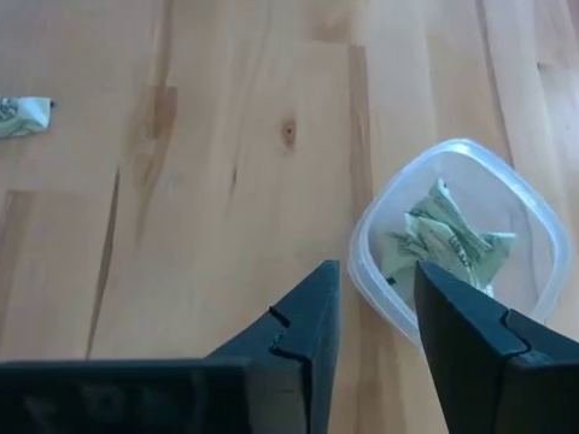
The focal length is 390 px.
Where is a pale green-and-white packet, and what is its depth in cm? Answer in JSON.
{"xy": [1, 118], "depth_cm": 17.7}
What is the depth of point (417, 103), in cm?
24.8
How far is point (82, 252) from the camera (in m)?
0.17
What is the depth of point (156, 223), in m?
0.19
